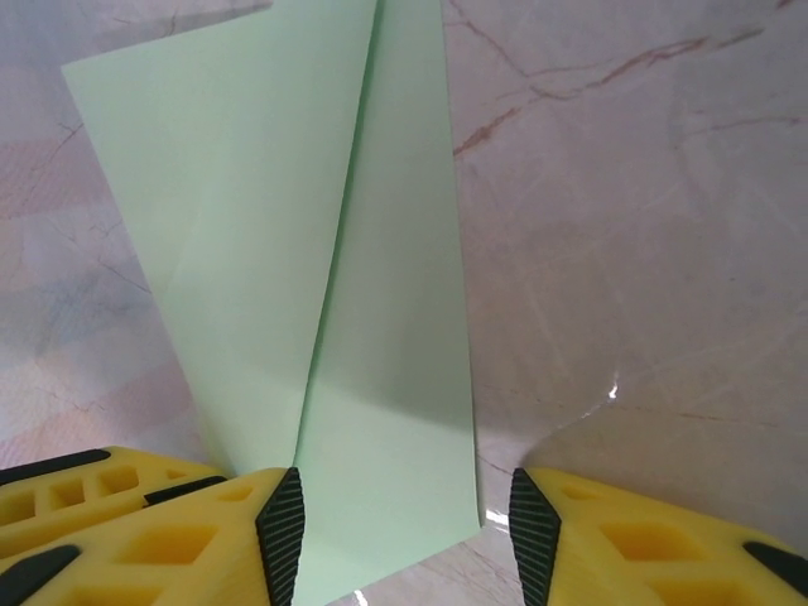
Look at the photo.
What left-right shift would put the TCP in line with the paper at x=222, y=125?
left by 3.9 cm

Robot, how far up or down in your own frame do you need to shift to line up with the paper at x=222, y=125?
up by 6.0 cm

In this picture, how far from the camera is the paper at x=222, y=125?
~10.4 cm

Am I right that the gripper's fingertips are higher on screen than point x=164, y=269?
no

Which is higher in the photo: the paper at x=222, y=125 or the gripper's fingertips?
the paper at x=222, y=125

